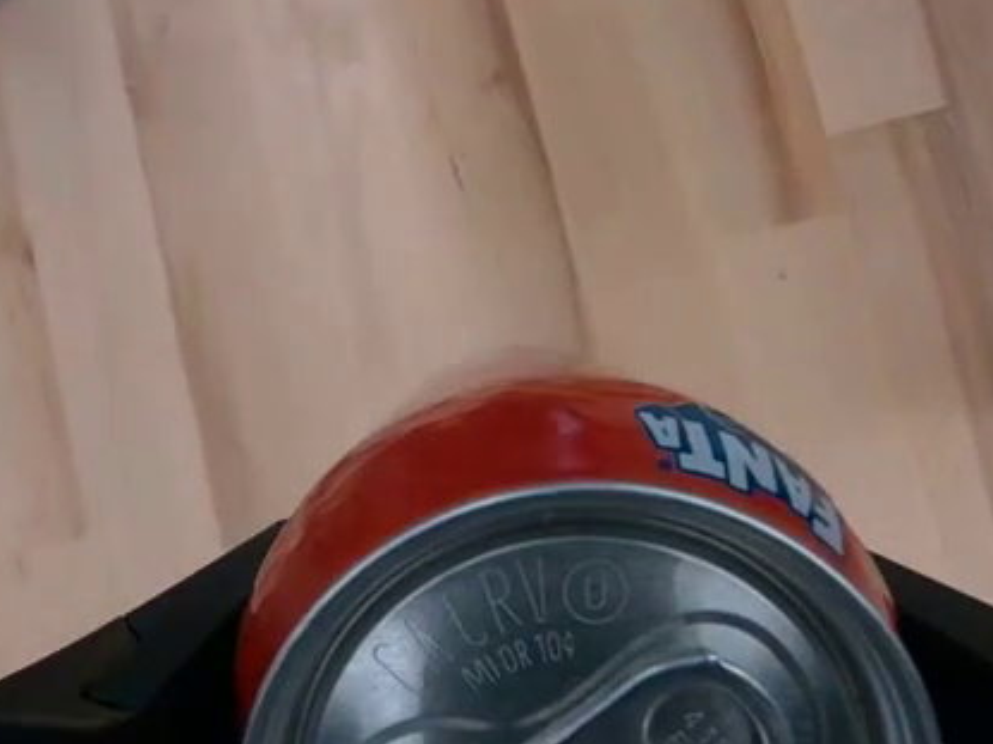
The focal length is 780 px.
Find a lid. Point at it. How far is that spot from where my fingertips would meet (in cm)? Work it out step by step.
Where the fingertips would meet: pixel (548, 548), depth ≈ 10.9 cm
Lid: pixel (589, 673), depth ≈ 6.2 cm
Ahead = object depth - fingertip depth = 6.2 - 10.9 = -4.7 cm
Right of the fingertips ≈ -0.1 cm
Down from the fingertips ≈ 0.2 cm
Straight-line distance = √(ahead² + right² + down²) = √((-4.7)² + (-0.1)² + 0.2²) = 4.7 cm
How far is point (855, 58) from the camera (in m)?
0.260
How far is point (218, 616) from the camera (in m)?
0.076
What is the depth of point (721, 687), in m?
0.062
